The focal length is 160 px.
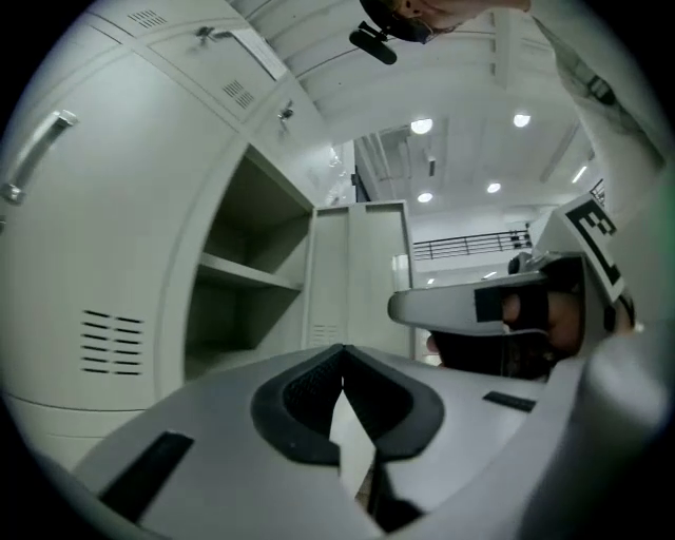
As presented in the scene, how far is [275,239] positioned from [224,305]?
1.044ft

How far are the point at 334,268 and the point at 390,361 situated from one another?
0.320m

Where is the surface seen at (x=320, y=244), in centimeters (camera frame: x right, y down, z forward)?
(-5.3, -6.7, 42.3)

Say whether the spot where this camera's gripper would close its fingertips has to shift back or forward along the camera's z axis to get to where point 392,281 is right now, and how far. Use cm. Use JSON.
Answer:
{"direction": "forward", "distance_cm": 24.5}

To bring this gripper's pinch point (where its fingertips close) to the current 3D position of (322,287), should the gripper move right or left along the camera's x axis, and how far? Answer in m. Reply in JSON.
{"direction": "left", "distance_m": 0.052}

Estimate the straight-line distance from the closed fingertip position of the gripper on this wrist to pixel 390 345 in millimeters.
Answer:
256

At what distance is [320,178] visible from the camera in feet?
1.589

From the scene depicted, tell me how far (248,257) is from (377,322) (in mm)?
537

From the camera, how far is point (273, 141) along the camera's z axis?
293 mm

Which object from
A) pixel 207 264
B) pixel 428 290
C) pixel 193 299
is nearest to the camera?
pixel 428 290

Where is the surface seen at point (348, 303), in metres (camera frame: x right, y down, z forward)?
(0.020, 0.079, 0.360)

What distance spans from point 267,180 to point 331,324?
37.1 centimetres

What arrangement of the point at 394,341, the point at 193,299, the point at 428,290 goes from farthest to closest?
the point at 193,299 > the point at 394,341 > the point at 428,290

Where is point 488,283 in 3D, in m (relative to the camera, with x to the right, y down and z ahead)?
(0.086, 0.008, 0.073)

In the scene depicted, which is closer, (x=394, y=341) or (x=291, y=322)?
(x=394, y=341)

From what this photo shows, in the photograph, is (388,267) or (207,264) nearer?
(207,264)

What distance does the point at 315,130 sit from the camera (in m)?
0.480

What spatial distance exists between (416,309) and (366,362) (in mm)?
47

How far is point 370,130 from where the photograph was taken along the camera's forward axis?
3.925 feet

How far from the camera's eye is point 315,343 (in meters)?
0.352

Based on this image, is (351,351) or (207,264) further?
(207,264)

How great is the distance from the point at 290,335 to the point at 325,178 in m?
0.525

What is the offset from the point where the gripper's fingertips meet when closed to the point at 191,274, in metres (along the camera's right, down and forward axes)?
(-0.191, -0.046, 0.045)

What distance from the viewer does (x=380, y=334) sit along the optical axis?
0.327 metres

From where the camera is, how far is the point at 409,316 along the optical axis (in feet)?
0.327

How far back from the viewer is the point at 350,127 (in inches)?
46.55

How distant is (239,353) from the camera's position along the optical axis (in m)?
0.403
